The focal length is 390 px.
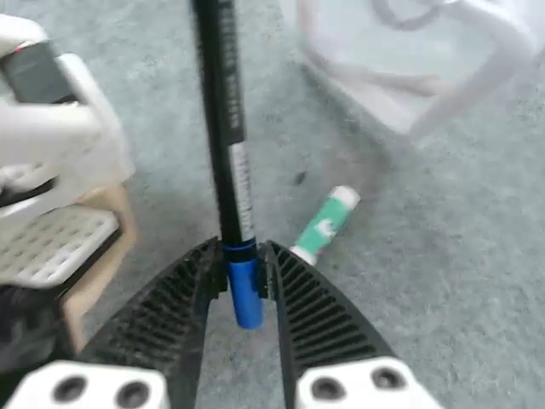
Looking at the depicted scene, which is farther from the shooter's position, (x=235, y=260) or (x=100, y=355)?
(x=235, y=260)

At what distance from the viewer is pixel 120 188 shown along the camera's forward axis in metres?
0.279

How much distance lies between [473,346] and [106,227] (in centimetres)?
27.7

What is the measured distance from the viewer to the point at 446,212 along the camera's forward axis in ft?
1.042

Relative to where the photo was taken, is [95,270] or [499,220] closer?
[95,270]

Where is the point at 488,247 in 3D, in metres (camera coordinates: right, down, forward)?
(0.178, 0.039, 0.314)

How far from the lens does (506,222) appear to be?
1.058 feet

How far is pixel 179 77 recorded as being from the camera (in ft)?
1.046

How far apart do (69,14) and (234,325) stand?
0.285 metres

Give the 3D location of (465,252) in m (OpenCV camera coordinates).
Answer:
(0.157, 0.043, 0.310)

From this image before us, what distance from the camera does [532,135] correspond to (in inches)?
13.86

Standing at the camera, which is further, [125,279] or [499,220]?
[499,220]

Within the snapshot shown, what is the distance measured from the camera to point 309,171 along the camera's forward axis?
31.2cm

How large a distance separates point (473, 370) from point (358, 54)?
0.880 feet

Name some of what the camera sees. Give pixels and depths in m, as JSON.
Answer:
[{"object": "glue stick", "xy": [324, 225], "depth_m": 0.287}, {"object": "pen", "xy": [223, 128], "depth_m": 0.110}]

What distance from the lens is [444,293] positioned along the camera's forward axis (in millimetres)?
298

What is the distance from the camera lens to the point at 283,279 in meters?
0.116

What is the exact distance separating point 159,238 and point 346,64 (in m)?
0.214
